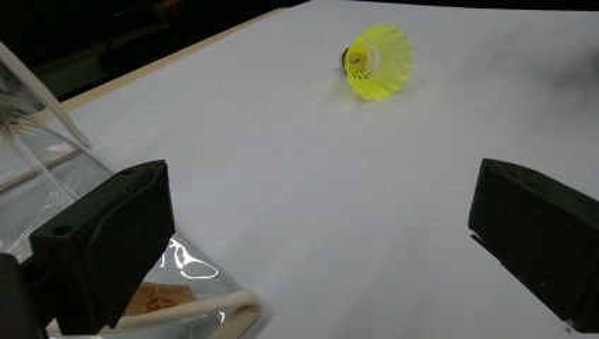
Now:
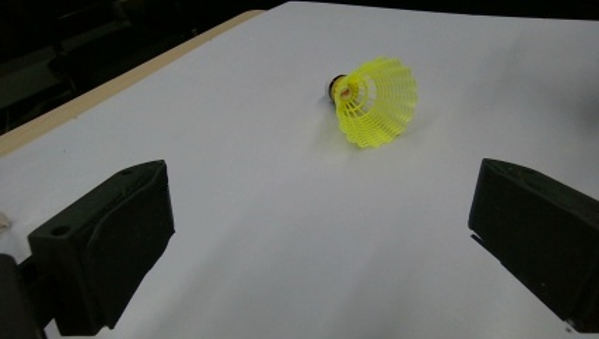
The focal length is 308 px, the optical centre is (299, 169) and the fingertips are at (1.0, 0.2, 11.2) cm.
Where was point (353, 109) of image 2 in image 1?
[362, 74]
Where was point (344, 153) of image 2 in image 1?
[351, 104]
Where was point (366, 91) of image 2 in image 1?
[373, 59]
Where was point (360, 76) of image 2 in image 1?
[368, 46]
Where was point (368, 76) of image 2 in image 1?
[374, 46]
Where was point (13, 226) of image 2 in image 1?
[91, 148]
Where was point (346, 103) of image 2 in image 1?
[355, 69]
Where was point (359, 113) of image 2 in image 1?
[366, 77]
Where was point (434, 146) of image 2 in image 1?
[426, 100]
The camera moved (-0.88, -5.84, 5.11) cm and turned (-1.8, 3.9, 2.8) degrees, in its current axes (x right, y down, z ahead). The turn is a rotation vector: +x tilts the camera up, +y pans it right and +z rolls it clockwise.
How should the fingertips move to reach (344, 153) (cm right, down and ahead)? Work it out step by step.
Same point in image 1: (351, 104)
Lens distortion: small
Without the rotation = (351, 104) rotated by (1.8, -3.9, -2.8) degrees = (326, 92)
Shift in y = 92 - 153 = -61 px
Pixels from centre = 92 - 169 = -77 px
Depth = (focal length * move down - pixels from centre * move ahead) / shift = (308 * (-5.84) - (-77) * 5.11) / (-61) = (-1798.72 - (-393.47)) / (-61) = -1405.25 / (-61) = 23.0 cm
Right of the camera = (x - centre x) * depth / focal length = (344 - 299) * 23.0 / 308 = 3.4 cm
Down from the camera = (y - centre y) * depth / focal length = (153 - 169) * 23.0 / 308 = -1.2 cm
Offset = (right, down, depth) - fingertips = (3.4, -1.2, 23.0) - (1.0, 0.2, 11.2) = (2.4, -1.4, 11.8) cm
Would the fingertips close on that exact spot? no
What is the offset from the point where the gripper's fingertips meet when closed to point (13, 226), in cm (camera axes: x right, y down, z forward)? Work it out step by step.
Same point in image 1: (91, 148)
Lens distortion: small
Without the rotation = (91, 148) rotated by (1.8, -3.9, -2.8) degrees = (57, 148)
Shift in y = 148 - 226 = -78 px
Pixels from centre = 148 - 169 = -21 px
Depth = (focal length * move down - pixels from centre * move ahead) / shift = (308 * (-5.84) - (-21) * 5.11) / (-78) = (-1798.72 - (-107.31)) / (-78) = -1691.41 / (-78) = 21.7 cm
Right of the camera: about -20.4 cm
Down from the camera: about 4.1 cm
Offset = (right, down, depth) - fingertips = (-20.4, 4.1, 21.7) - (1.0, 0.2, 11.2) = (-21.4, 3.9, 10.5) cm
Would the fingertips close on that exact spot? no
